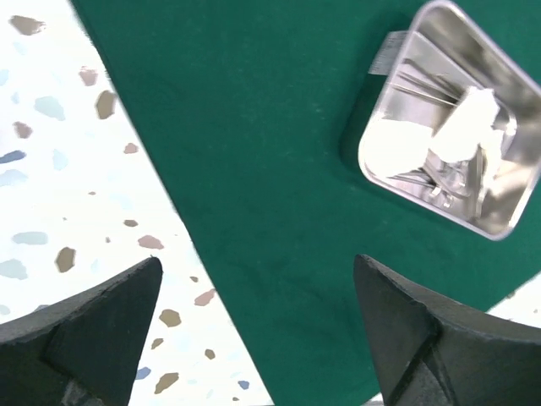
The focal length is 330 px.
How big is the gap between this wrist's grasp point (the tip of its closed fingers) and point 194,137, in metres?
0.146

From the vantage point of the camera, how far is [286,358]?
13.75 inches

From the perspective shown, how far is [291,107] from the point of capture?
0.282m

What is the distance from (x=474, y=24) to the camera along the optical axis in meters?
0.279

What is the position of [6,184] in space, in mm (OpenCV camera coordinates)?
(-182, -14, 220)

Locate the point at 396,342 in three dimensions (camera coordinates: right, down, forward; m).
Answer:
(0.036, 0.041, 0.099)

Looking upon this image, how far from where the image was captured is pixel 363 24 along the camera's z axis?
0.943 feet

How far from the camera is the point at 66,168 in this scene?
0.231m

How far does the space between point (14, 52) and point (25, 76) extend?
0.55 inches

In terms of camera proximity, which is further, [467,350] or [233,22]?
[233,22]

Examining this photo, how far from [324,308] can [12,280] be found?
0.274 metres

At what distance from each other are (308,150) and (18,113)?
21.6cm

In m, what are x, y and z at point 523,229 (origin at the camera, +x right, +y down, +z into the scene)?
(0.345, 0.033, 0.453)

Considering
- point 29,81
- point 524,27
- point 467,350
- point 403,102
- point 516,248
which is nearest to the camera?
point 467,350

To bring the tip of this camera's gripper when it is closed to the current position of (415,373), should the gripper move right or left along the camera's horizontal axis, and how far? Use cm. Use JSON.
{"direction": "right", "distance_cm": 4.5}

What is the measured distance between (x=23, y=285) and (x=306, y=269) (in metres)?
0.234

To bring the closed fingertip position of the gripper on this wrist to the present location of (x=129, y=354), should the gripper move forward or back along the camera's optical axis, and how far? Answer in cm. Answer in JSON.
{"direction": "back", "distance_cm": 3.6}

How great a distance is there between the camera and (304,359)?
35.8cm

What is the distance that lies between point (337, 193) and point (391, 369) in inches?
8.98

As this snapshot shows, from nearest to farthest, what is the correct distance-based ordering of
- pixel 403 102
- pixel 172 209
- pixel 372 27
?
pixel 172 209, pixel 372 27, pixel 403 102

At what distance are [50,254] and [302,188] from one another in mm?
208

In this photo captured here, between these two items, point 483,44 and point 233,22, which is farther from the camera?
point 483,44

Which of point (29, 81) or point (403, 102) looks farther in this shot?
point (403, 102)

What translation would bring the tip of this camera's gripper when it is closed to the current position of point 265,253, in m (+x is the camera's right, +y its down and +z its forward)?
(-0.001, 0.020, 0.159)

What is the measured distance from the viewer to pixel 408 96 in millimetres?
326

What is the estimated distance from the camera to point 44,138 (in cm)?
22.2

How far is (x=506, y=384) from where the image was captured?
0.056 metres
